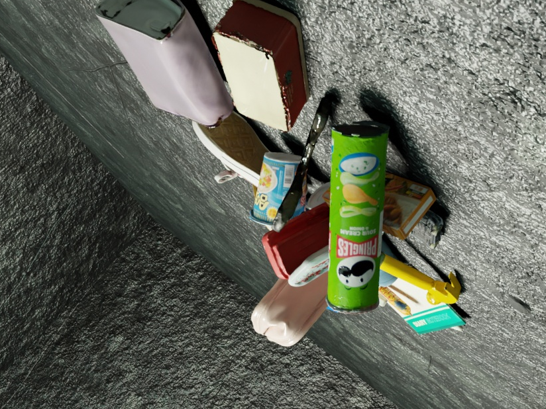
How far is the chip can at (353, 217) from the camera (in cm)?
76.1
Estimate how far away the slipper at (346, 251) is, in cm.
116.9
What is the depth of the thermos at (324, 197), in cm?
105.4
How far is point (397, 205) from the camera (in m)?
0.818
